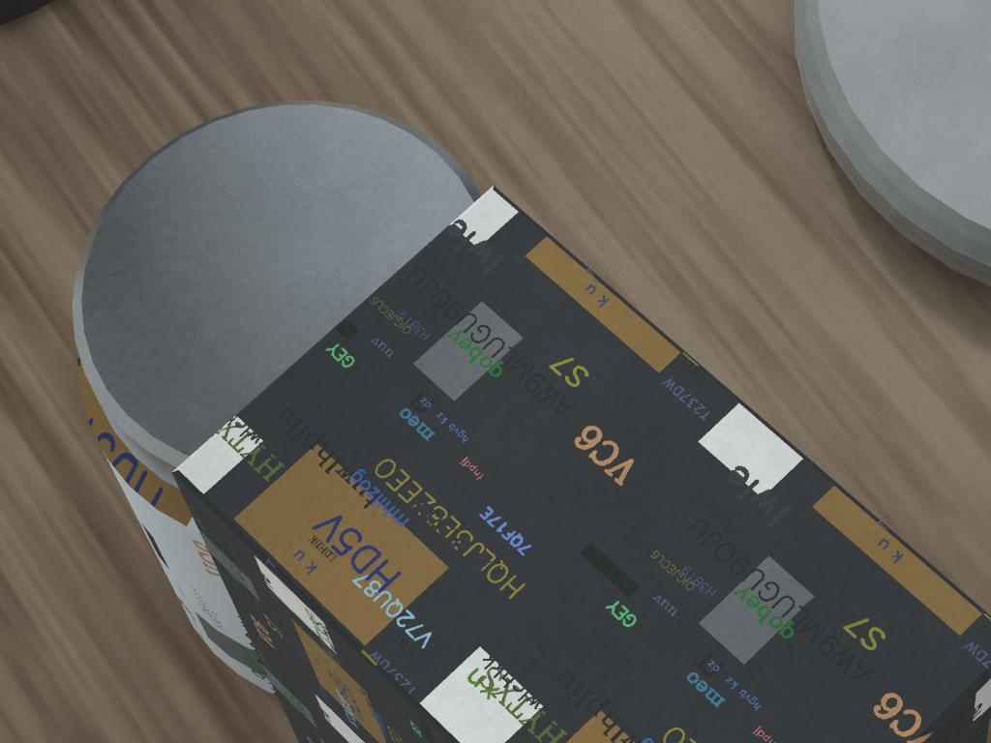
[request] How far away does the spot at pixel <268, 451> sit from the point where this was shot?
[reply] The camera's distance to the spot at pixel <268, 451> comes out to 43 centimetres.
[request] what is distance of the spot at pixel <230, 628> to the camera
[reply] The camera is separated from the spot at pixel <230, 628> by 57 centimetres.
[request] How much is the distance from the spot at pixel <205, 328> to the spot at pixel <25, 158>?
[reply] A straight line from the spot at pixel <205, 328> to the spot at pixel <25, 158> would be 16 centimetres long.
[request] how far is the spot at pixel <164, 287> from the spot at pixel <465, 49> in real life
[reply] The vector from the spot at pixel <465, 49> to the spot at pixel <164, 287> has a length of 16 centimetres.
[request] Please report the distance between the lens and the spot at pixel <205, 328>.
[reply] The camera's distance to the spot at pixel <205, 328> comes out to 51 centimetres.
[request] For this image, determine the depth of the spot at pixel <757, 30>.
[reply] The camera is separated from the spot at pixel <757, 30> by 65 centimetres.
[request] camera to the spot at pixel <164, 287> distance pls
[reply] In camera coordinates, the spot at pixel <164, 287> has a depth of 52 centimetres.
